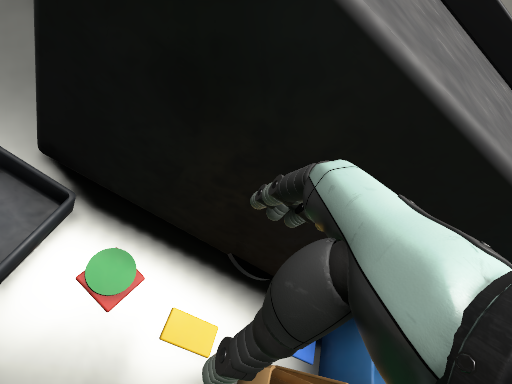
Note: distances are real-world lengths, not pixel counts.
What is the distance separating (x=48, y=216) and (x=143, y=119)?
0.23m

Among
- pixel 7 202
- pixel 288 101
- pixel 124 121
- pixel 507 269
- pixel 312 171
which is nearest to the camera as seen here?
pixel 507 269

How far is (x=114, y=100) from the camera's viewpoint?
0.32 metres

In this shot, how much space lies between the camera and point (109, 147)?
0.39m

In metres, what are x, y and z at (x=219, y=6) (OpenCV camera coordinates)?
(-0.028, -0.141, 0.214)

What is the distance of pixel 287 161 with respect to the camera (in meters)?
0.32

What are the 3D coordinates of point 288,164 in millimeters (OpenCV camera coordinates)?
(37, -32, 322)

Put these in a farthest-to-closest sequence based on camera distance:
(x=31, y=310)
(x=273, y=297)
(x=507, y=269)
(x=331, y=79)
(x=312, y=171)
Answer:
(x=31, y=310), (x=331, y=79), (x=312, y=171), (x=273, y=297), (x=507, y=269)

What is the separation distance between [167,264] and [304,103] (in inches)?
14.61

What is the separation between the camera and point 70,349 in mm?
375

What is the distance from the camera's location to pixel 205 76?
10.34 inches

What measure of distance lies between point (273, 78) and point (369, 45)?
8.0 centimetres

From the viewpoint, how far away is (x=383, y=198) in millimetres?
100

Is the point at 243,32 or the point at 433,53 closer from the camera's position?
the point at 243,32

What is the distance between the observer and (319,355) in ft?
1.94

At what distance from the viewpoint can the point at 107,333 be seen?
0.40 m

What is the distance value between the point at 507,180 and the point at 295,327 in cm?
28.4

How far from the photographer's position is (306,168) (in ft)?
0.51

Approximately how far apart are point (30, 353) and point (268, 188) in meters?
0.39

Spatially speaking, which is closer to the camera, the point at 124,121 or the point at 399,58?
the point at 399,58

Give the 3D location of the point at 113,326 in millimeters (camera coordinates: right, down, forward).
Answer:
(-209, 197, 411)

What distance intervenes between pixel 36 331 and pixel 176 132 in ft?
1.04

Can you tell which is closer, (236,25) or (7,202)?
(236,25)
